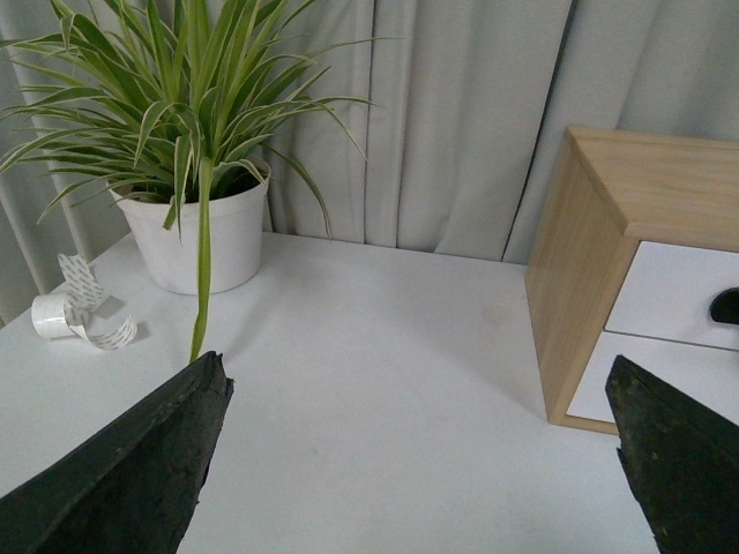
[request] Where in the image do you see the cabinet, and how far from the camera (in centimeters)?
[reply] (589, 267), 37.8cm
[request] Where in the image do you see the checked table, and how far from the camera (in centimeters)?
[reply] I don't see the checked table anywhere in the frame.
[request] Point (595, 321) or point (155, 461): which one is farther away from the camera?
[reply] Point (595, 321), I'd say.
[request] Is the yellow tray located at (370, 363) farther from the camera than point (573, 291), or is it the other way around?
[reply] I can't answer that: there isn't a yellow tray in the photo.
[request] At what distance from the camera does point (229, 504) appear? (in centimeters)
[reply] Around 35.2cm.
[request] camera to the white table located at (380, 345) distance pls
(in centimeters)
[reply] It's 51.7cm away.
